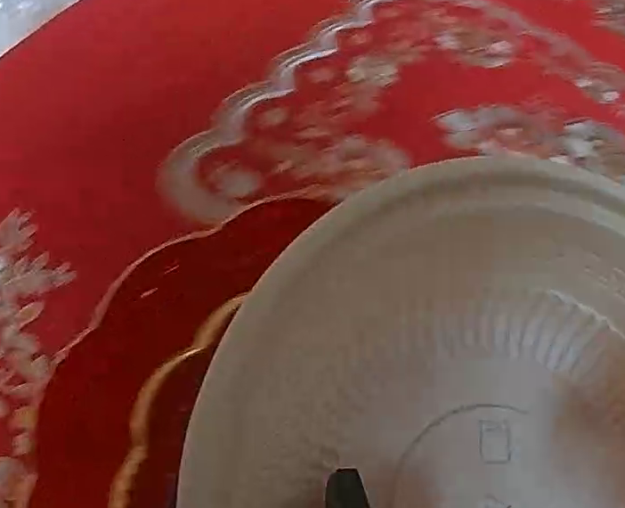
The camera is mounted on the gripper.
How far is pixel (447, 402) to pixel (252, 340)? Answer in millimetres. No need to be exact.
64 mm.
Distance, pixel (239, 135) to pixel (344, 416)? Answer in millimetres. No need to be exact.
188 mm.
Depth estimate for pixel (447, 402), please. Answer in millimetres. No need to be exact.
132 mm.
How far is pixel (338, 428) from me, looking through this camera? Answer in millimetres. No need to be exact.
118 mm.
What is the distance between pixel (456, 451) and pixel (253, 323), measured point to point? Answer in millimetres. No need to be exact.
70 mm.
Is pixel (344, 416) more in the foreground than pixel (239, 135)? Yes or no?
Yes.
In terms of distance to the camera, which is greater: pixel (456, 451) or pixel (253, 323)?
Pixel (456, 451).
